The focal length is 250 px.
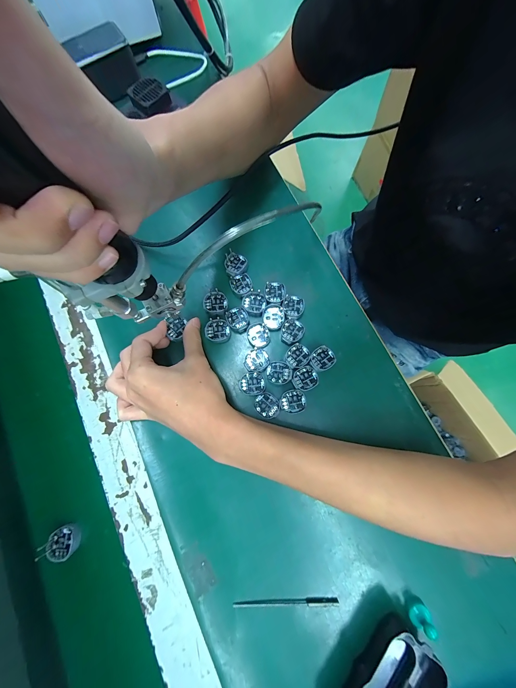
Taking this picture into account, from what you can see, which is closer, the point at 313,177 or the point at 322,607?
the point at 322,607

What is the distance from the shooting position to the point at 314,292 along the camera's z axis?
29.7 cm

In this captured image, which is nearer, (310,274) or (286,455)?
(286,455)

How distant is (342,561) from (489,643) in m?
0.15

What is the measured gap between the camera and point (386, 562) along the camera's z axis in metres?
0.24

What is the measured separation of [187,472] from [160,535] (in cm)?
6.2

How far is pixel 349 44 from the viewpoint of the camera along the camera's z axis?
192 mm

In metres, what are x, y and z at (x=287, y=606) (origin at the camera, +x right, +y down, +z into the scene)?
(0.028, 0.250, 0.233)

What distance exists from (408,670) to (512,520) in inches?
7.01

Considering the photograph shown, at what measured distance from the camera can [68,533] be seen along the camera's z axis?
0.25 metres

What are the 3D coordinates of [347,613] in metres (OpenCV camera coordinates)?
(0.086, 0.257, 0.234)

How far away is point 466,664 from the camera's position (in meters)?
0.22

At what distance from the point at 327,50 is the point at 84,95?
9.08 inches

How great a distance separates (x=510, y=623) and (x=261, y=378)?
0.34 metres

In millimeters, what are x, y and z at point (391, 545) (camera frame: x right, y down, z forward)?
(134, 201, 245)

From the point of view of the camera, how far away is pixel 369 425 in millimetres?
275

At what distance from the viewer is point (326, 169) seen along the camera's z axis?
1.16 metres

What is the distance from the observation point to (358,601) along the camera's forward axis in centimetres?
23.6

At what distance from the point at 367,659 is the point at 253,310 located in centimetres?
33.7

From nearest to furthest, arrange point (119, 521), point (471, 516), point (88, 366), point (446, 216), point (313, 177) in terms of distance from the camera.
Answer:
point (471, 516) < point (446, 216) < point (119, 521) < point (88, 366) < point (313, 177)

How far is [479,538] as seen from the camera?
0.18 m

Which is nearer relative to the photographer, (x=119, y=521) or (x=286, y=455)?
(x=286, y=455)

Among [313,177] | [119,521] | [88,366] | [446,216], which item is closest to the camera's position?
[446,216]
